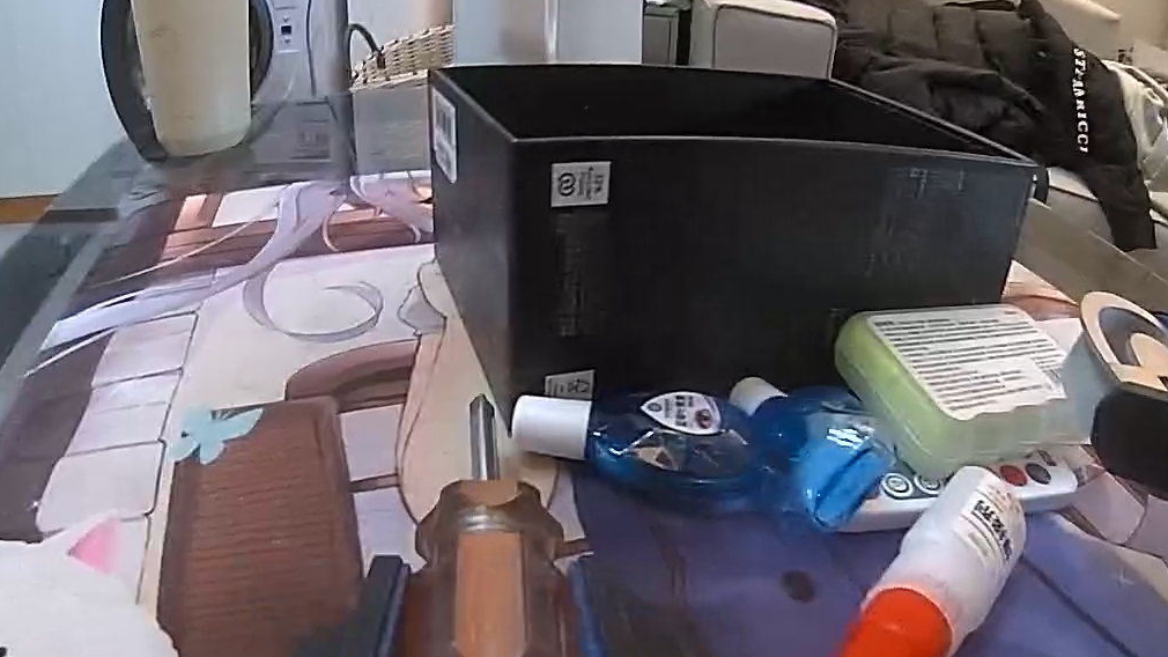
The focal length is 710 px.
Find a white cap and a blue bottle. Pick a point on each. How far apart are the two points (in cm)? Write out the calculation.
White cap: at (544, 425), depth ≈ 16.0 cm
Blue bottle: at (672, 445), depth ≈ 14.9 cm
Offset across the image ≈ 2.7 cm
Depth offset = 16.0 - 14.9 = 1.1 cm
Distance = sqrt(offset across the image^2 + depth offset^2) = sqrt(2.7^2 + 1.1^2) = 2.9 cm
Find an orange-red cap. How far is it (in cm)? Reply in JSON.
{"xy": [897, 644], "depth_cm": 9.9}
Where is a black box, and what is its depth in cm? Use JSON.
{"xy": [634, 227], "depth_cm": 15.0}
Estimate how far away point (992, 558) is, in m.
0.113
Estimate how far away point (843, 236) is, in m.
0.165
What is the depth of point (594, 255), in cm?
15.2
